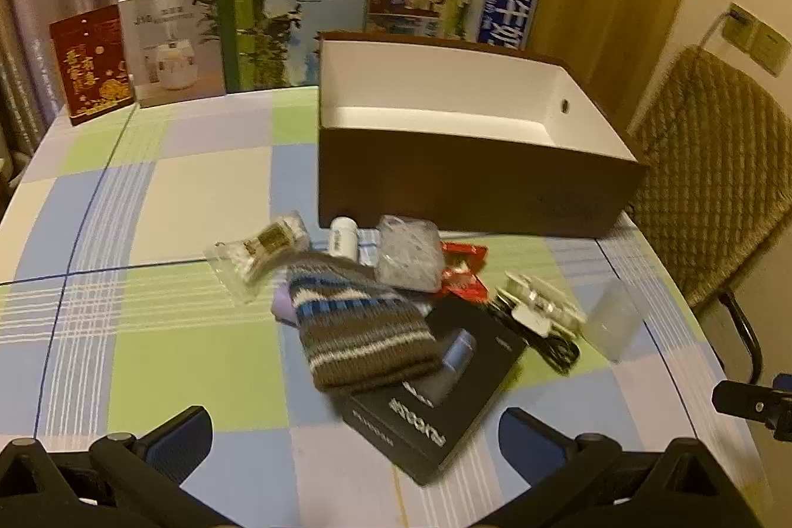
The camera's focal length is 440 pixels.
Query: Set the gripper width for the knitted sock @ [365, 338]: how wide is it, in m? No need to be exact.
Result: about 0.08 meters
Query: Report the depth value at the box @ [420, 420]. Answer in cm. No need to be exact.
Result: about 27 centimeters
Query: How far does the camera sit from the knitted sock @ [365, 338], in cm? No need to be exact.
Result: about 29 centimeters
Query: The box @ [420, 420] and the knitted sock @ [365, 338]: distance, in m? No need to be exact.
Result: about 0.07 meters
